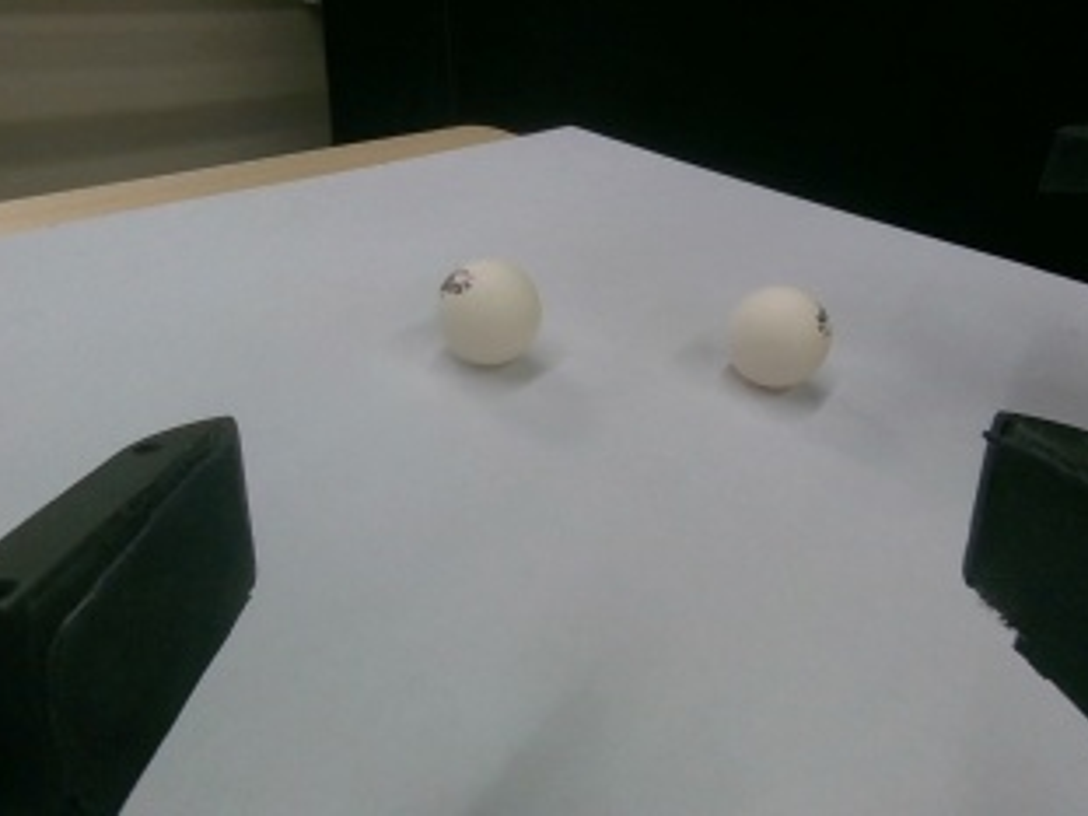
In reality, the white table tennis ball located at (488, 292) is 3.6 cm wide.
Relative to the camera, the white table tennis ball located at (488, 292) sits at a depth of 27.2 cm.
